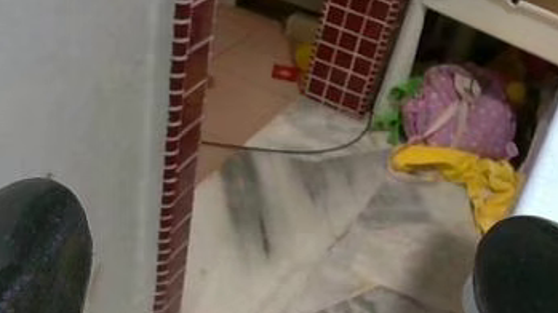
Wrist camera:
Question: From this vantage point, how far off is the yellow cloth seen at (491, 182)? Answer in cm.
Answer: 144.9 cm

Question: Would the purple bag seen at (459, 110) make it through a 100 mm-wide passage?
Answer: Nope

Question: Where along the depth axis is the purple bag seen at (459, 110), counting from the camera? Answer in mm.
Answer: 1457 mm

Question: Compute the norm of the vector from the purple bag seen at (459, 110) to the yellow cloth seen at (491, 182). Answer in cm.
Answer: 17.7 cm

